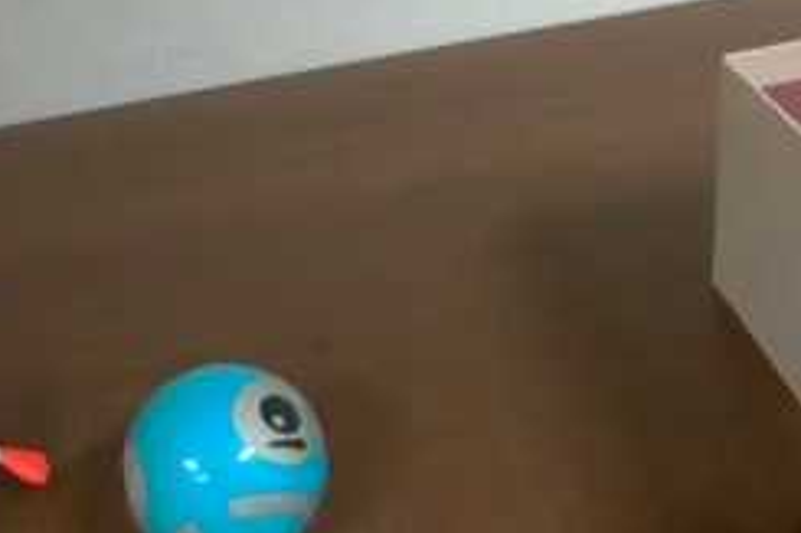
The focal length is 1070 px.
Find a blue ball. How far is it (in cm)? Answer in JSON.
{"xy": [227, 436], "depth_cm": 28.9}
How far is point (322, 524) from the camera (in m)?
0.328
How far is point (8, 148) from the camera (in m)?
0.611
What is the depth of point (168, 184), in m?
0.540
